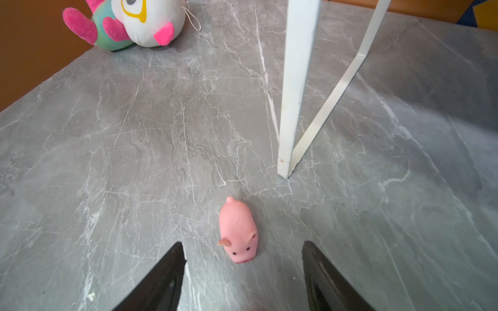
**Depth check: which is nearer the camera, the pig or the rack leg? Reply in plain English.**
The rack leg is closer to the camera.

**How far apart, point to point, are the pig at (237, 224) and the rack leg at (292, 108), in inches? No need to be exact. Reply in plain English.**
It's about 4 inches.

**Tell me if the pig is wider than 0.6 inches. Reply YES or NO.**
YES

